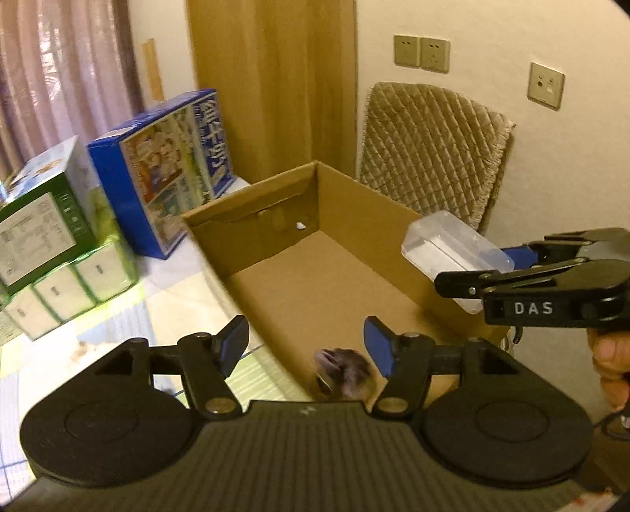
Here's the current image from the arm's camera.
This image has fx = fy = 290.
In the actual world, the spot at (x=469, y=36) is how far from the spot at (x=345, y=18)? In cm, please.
36.2
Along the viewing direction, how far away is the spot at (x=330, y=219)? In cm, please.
46.0
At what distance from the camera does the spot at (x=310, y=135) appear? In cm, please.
80.7
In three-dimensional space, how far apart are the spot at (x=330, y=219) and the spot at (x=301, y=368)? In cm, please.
23.6
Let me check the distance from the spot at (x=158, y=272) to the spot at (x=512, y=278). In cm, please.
48.0
